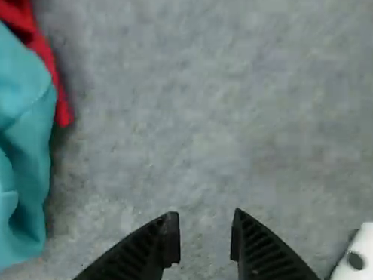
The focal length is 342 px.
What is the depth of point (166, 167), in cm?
18.3
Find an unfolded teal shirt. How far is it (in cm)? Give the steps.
Position in the image: (0, 155)
Endpoints: (9, 30), (9, 265)
Span in the image = 265 − 30 = 235 px
Real span ≈ 10.7 cm
Depth = focal length × real span ÷ span in the image = 342 × 10.7 ÷ 235 = 15.6 cm
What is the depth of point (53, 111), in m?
0.16
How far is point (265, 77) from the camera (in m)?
0.17
